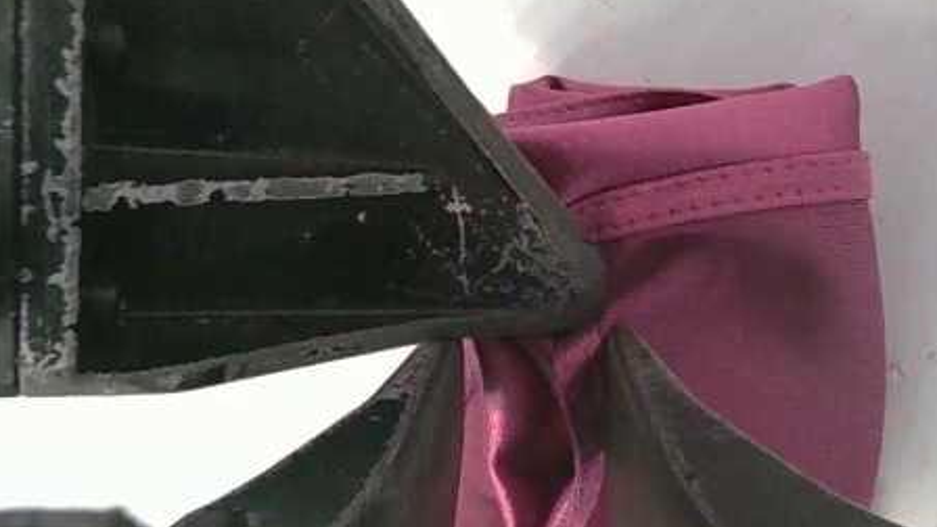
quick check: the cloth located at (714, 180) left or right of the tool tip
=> Right
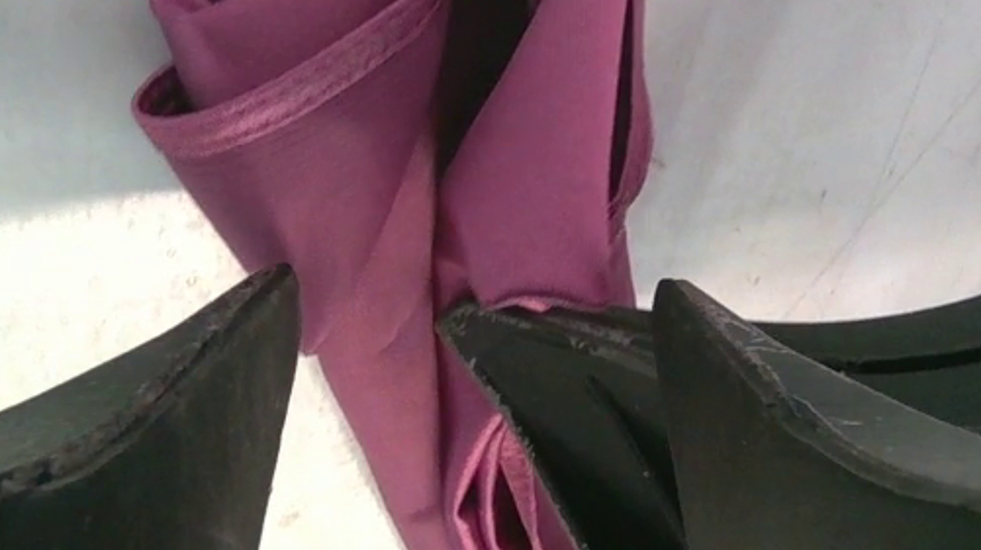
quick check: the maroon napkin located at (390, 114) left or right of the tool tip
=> Left
